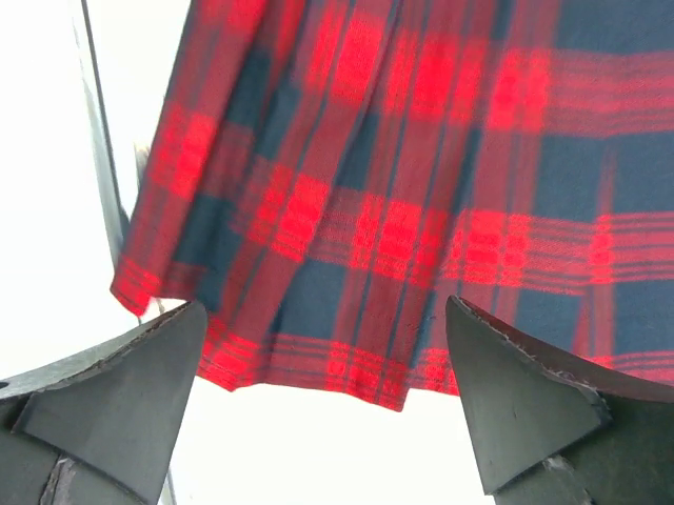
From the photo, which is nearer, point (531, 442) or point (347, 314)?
point (531, 442)

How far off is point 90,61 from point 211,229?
0.112 m

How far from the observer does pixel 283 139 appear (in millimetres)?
218

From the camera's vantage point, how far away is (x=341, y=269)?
0.236 metres

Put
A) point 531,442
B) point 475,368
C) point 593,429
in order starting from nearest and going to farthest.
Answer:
1. point 593,429
2. point 531,442
3. point 475,368

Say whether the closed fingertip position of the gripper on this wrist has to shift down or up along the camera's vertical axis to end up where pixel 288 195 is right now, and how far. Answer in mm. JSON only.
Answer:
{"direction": "up", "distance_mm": 51}

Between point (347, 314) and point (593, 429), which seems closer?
point (593, 429)

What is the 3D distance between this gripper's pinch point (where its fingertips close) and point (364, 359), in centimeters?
10.1

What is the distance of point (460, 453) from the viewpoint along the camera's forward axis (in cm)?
31.7

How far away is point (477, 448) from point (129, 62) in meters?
0.250

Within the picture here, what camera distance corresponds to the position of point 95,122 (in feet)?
0.768

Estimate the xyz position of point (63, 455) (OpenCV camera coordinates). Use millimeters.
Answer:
(-49, 35, 73)

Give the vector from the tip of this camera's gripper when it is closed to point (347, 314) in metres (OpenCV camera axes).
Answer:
(0.010, 0.014, 0.090)

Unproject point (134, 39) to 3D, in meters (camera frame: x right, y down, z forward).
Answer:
(-0.112, -0.118, 0.225)

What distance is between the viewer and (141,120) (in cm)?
23.6

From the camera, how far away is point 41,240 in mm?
249

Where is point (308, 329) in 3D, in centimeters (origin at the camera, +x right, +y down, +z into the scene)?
(-1.8, 4.3, 24.3)

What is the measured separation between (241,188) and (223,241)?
3.2 cm

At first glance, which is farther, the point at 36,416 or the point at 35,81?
the point at 35,81

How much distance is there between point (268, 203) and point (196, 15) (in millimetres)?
99

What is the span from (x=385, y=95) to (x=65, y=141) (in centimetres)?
18.3

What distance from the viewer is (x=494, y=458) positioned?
10.2 centimetres

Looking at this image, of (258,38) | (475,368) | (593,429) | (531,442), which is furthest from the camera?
(258,38)

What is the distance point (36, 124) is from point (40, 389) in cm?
22.2

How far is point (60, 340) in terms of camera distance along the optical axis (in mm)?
267

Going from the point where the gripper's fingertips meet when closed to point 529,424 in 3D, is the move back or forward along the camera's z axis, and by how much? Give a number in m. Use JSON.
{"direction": "back", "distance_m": 0.066}

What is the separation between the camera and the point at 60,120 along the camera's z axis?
23.3 centimetres
